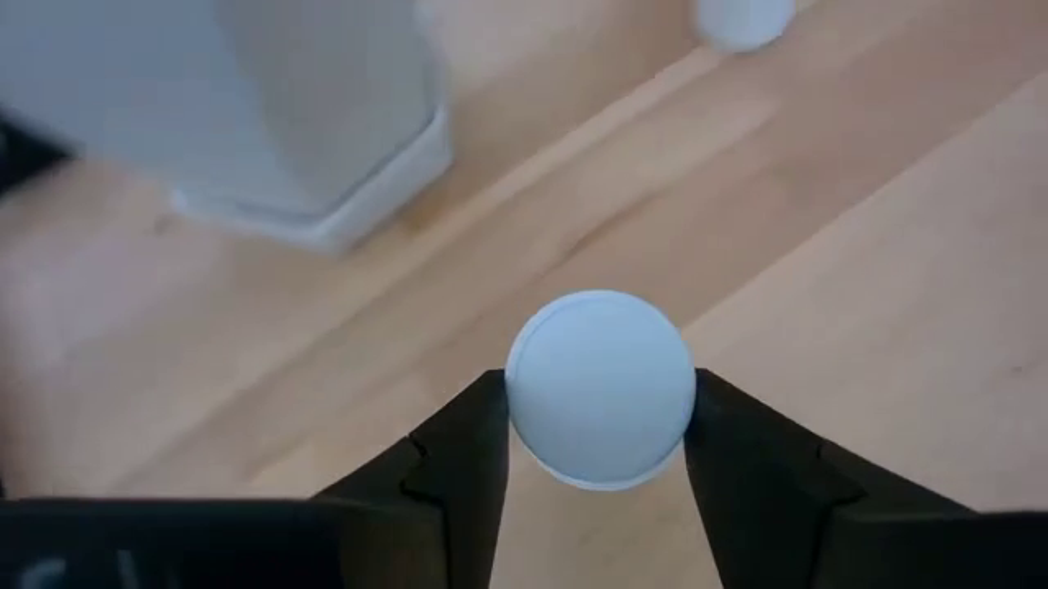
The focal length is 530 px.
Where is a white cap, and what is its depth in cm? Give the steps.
Position in the image: (598, 367)
Endpoints: (600, 292), (600, 490)
Apparent span = 490 - 292 = 198 px
Actual span ≈ 3.5 cm
Depth = focal length · actual span / apparent span = 530 · 3.5 / 198 = 9.4 cm
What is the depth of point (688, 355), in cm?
9.5
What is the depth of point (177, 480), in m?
0.196
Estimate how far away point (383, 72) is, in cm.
18.3
